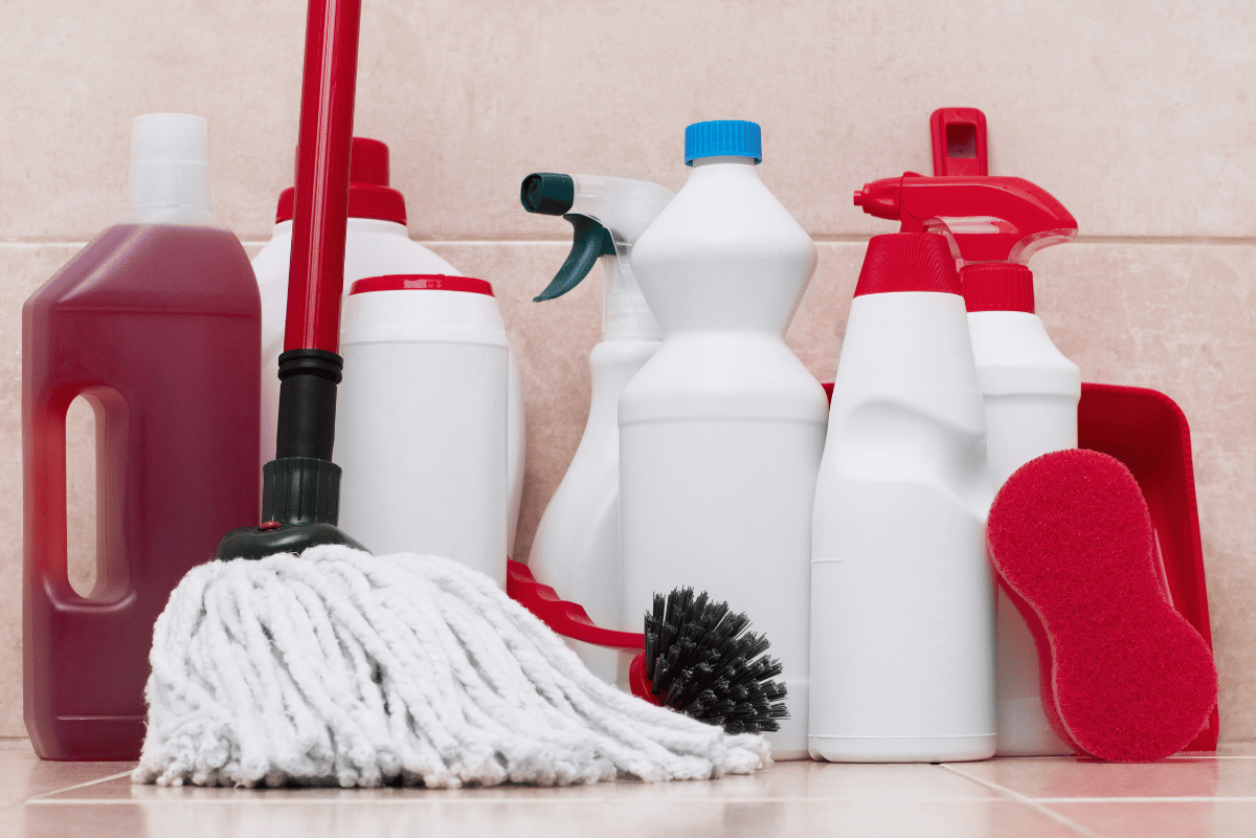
Q: Estimate the red sponge at <1099, 609>'s real width, not how big it looks in the image. (Unit: inches) Tell me briefly.
A: Approximately 2.4 inches.
Q: gripper aperture needed for the burgundy cleaning bottle at <152, 440> (inches)? Tell me briefly.
A: Maybe 4.2 inches.
Q: Please, the length of the burgundy cleaning bottle at <152, 440> (inches)? Answer in a sentence.
A: It measures roughly 11.8 inches.
Q: Need the red sponge at <1099, 609>'s length. (Unit: inches) Answer in a sentence.
A: My estimate is 5.5 inches.
Q: Given the mop string at <390, 686> and the burgundy cleaning bottle at <152, 440>, return the one closer to the camera. Answer in a sentence.
A: That's the mop string.
Q: What would a ruler say the mop string at <390, 686> is, lengthwise (inches)? Answer in a sentence.
A: I'd put the mop string at <390, 686> at 9.4 inches.
Q: What's the distance from my viewpoint to the red sponge at <1099, 609> (inches)? Tell me briefly.
A: 34.0 inches.
